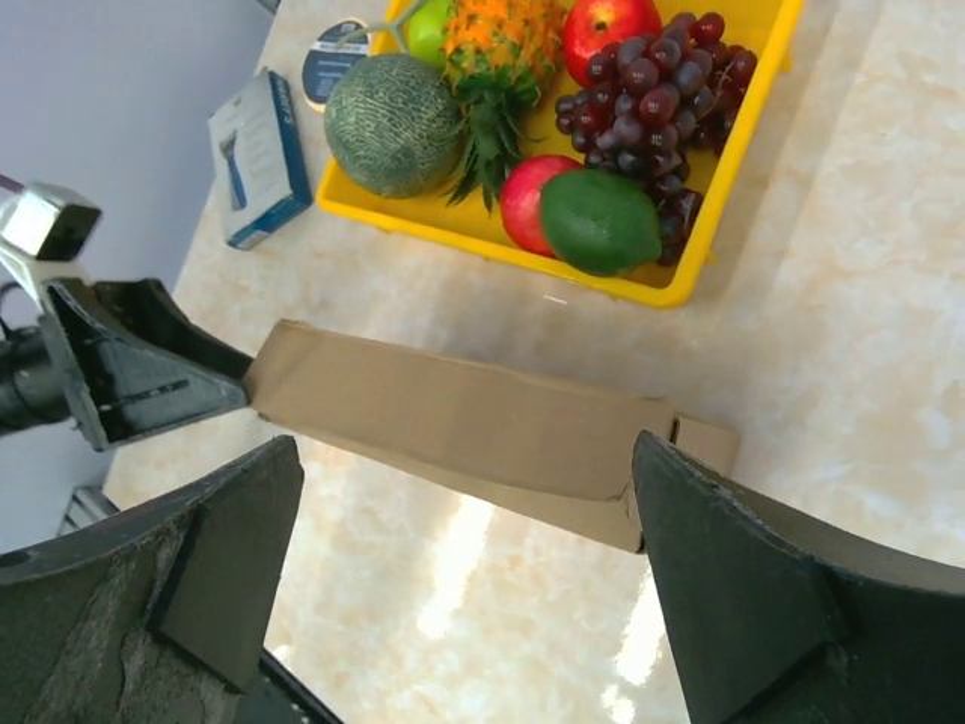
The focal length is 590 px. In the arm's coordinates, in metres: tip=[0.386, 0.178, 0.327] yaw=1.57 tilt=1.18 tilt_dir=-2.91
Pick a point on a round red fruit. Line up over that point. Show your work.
Round red fruit: at (523, 184)
Spot straight below the gripper: (611, 475)
Gap right in the image ~ -0.085 m
Gap up in the image ~ 0.218 m
Image right, in the arm's axes = (cos(yaw), sin(yaw)) = (cos(1.57), sin(1.57)) = (0.001, 1.000)
Image up, in the arm's axes = (-sin(yaw), cos(yaw)) = (-1.000, 0.001)
Move = gap right * image right + gap up * image up = -0.085 * (0.001, 1.000) + 0.218 * (-1.000, 0.001) = (-0.218, -0.085) m
New position = tip + move = (0.386, 0.178) + (-0.218, -0.085) = (0.168, 0.093) m
Length of the move = sqrt((-0.218)**2 + (-0.085)**2) = 0.234 m
Lined up before the move (within 0.02 m)? 0.234 >= 0.02, so no
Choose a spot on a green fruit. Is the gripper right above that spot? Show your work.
Green fruit: at (597, 219)
Spot straight below the gripper: (611, 475)
Gap right in the image ~ -0.023 m
Gap up in the image ~ 0.161 m
Image right, in the arm's axes = (cos(yaw), sin(yaw)) = (cos(1.57), sin(1.57)) = (0.001, 1.000)
Image up, in the arm's axes = (-sin(yaw), cos(yaw)) = (-1.000, 0.001)
Move = gap right * image right + gap up * image up = -0.023 * (0.001, 1.000) + 0.161 * (-1.000, 0.001) = (-0.161, -0.023) m
New position = tip + move = (0.386, 0.178) + (-0.161, -0.023) = (0.225, 0.155) m
Length of the move = sqrt((-0.161)**2 + (-0.023)**2) = 0.163 m
Lined up (within 0.02 m)? 0.163 >= 0.02, so no
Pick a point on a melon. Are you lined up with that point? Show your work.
Melon: at (394, 116)
Spot straight below the gripper: (611, 475)
Gap right in the image ~ -0.185 m
Gap up in the image ~ 0.293 m
Image right, in the arm's axes = (cos(yaw), sin(yaw)) = (cos(1.57), sin(1.57)) = (0.001, 1.000)
Image up, in the arm's axes = (-sin(yaw), cos(yaw)) = (-1.000, 0.001)
Move = gap right * image right + gap up * image up = -0.185 * (0.001, 1.000) + 0.293 * (-1.000, 0.001) = (-0.293, -0.185) m
New position = tip + move = (0.386, 0.178) + (-0.293, -0.185) = (0.093, -0.007) m
Length of the move = sqrt((-0.293)**2 + (-0.185)**2) = 0.347 m
Lined up (within 0.02 m)? 0.347 >= 0.02, so no
